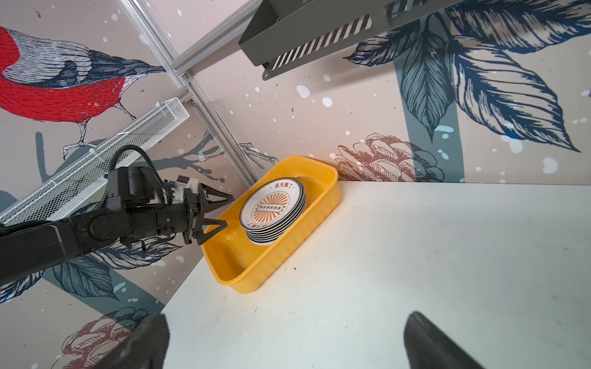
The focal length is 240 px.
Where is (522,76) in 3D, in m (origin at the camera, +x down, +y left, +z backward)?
(-0.144, -0.322, -0.353)

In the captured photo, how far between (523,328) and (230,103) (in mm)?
727

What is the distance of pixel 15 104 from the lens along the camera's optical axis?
45.9 cm

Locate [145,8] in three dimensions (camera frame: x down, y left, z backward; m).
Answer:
(-0.419, 0.382, -0.598)

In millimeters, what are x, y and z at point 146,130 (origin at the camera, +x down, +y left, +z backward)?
(-126, 371, -583)

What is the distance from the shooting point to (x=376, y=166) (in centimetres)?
58.1

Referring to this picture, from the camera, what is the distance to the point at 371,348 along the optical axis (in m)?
0.346

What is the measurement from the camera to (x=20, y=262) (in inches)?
11.08

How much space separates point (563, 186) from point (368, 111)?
12.82 inches

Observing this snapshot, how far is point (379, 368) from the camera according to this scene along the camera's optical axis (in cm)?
32.5

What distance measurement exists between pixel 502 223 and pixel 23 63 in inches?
36.45

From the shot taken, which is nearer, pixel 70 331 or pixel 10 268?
pixel 10 268

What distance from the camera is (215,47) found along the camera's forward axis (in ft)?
1.730

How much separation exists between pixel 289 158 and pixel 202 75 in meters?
0.336

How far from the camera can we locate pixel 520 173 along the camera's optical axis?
0.429 meters

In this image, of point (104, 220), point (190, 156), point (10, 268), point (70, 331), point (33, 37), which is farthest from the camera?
point (190, 156)

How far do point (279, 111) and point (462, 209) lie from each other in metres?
0.448

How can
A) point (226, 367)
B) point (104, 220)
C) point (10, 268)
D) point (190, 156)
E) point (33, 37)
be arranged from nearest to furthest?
1. point (10, 268)
2. point (104, 220)
3. point (226, 367)
4. point (33, 37)
5. point (190, 156)

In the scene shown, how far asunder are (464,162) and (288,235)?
0.365 m

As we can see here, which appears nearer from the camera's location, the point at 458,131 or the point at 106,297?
the point at 458,131

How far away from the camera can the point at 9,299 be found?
0.451 meters

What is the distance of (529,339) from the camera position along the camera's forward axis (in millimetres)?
287

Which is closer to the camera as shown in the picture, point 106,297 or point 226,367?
point 226,367
